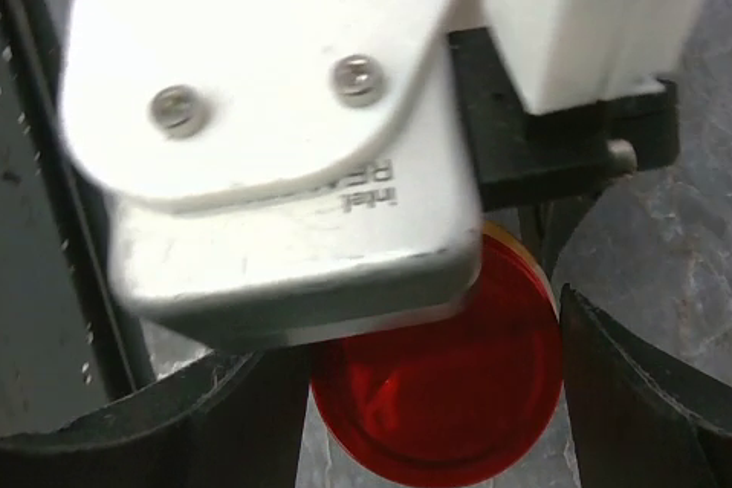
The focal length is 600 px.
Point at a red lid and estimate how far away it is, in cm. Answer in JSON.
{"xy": [437, 404], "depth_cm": 14.2}
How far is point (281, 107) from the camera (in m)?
0.065
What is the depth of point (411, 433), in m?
0.142
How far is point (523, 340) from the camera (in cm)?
14.2
